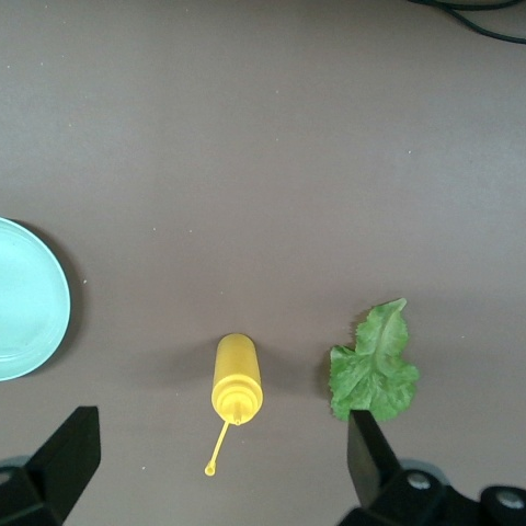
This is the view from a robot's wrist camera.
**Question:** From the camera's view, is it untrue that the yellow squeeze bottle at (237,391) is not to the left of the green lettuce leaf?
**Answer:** yes

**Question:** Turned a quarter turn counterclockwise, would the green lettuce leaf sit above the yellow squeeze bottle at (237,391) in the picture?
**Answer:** yes

